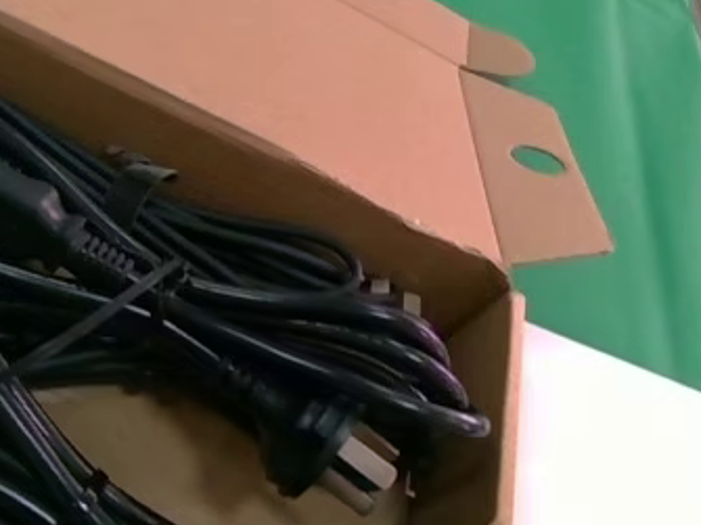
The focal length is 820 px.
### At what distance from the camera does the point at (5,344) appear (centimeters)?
22.1 cm

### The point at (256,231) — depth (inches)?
10.6 in

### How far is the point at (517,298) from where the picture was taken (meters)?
0.288 m

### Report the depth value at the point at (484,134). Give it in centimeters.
37.5 cm

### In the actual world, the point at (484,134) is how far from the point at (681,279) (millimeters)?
152 mm

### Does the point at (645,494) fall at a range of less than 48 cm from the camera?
yep

